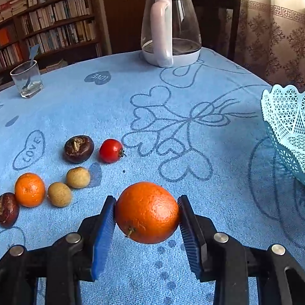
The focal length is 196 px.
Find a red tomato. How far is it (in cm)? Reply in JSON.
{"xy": [111, 150], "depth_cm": 22.9}
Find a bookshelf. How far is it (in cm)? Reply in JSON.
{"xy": [33, 33], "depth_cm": 142.9}
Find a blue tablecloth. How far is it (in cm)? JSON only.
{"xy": [212, 163], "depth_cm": 22.4}
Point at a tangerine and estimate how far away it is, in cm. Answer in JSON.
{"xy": [29, 190], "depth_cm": 18.6}
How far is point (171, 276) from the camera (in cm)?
14.0
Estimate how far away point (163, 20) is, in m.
0.32
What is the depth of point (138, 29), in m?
1.73
